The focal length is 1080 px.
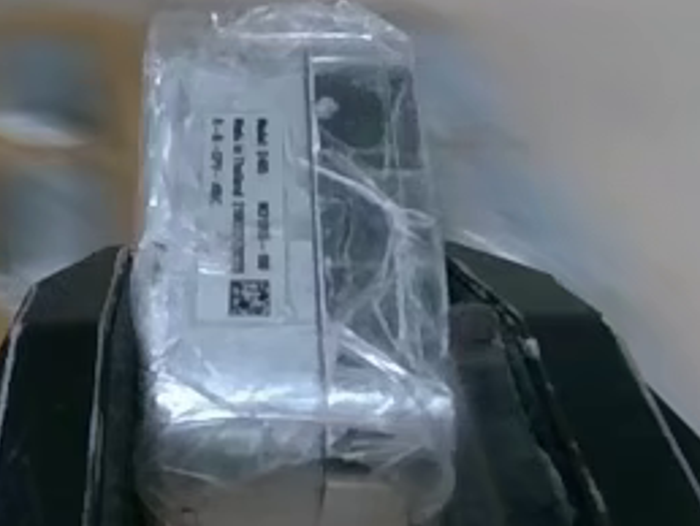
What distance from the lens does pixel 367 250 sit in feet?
0.265

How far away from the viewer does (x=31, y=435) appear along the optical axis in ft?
0.211

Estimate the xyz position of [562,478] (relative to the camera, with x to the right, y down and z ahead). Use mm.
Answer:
(12, 13, 68)

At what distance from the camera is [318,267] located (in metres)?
0.079

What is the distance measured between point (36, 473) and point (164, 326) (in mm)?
17

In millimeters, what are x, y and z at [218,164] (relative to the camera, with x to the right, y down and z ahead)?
(-11, -8, 86)

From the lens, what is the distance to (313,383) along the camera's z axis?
0.240ft

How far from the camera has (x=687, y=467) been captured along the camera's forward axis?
0.069m

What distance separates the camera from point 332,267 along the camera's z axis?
0.261 ft

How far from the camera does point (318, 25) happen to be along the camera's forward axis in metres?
0.098

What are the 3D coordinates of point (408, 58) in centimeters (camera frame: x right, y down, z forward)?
(0.5, -1.8, 9.6)

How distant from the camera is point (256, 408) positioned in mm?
72

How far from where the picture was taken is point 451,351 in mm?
77

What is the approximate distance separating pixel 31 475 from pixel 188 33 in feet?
0.158
